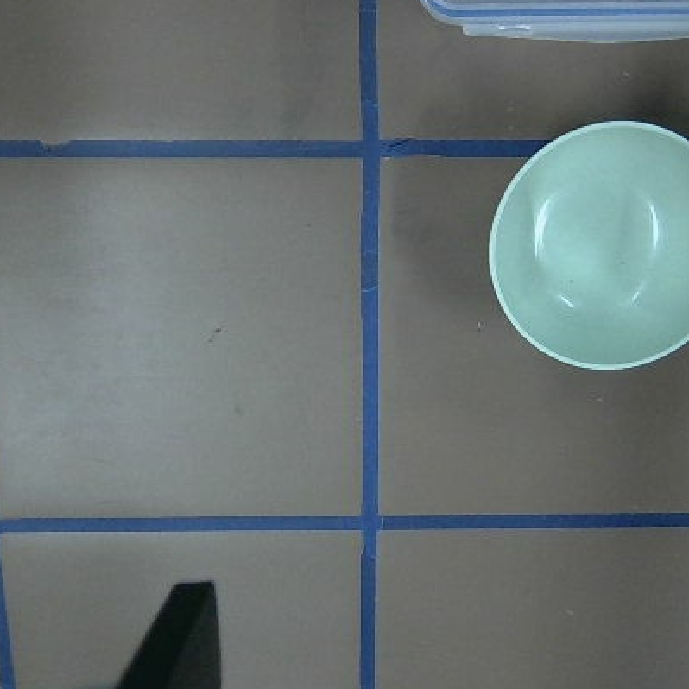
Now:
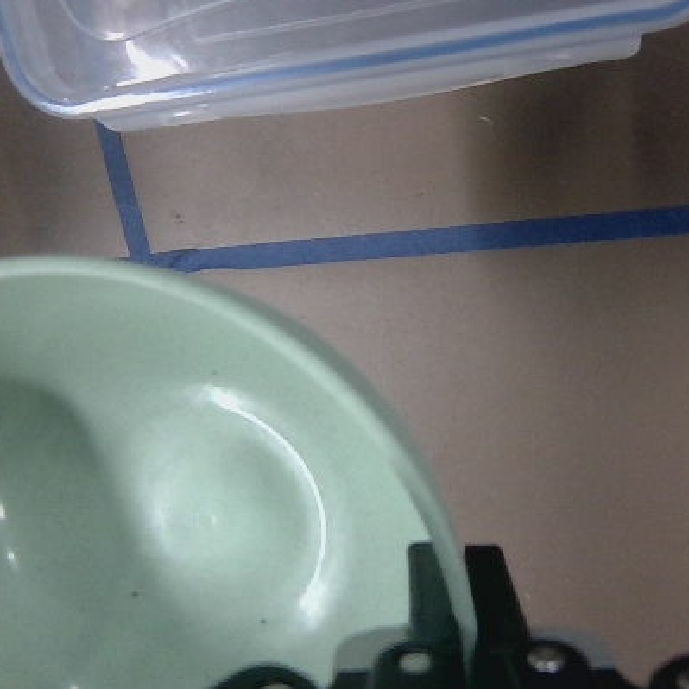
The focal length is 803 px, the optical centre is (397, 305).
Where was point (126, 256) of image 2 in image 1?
[360, 139]
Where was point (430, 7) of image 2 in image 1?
out of view
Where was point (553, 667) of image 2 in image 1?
on the gripper
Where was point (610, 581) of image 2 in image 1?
[656, 386]
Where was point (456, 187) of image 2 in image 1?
[602, 114]
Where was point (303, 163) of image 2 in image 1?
[505, 87]
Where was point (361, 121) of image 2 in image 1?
[550, 65]
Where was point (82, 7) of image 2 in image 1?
out of view
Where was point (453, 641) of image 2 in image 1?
on the gripper
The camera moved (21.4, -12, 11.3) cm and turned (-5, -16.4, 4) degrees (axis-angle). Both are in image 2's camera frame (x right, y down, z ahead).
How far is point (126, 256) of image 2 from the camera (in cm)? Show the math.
In image 1: (360, 139)
Lens distortion: small
Without the rotation = (360, 139) rotated by (5, 16.4, -4) degrees = (581, 53)
Disparity in x = 581 - 126 = 455 px
Pixels from centre = 581 - 397 = 184 px
Depth = (focal length × move right - pixels from centre × move ahead) / disparity = (803 × 21.4 - 184 × 11.3) / 455 = (17184.2 - 2079.2) / 455 = 15105 / 455 = 33.2 cm
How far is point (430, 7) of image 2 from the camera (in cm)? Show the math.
In image 1: out of view, so can't triangulate
Depth ≈ 20.4 cm
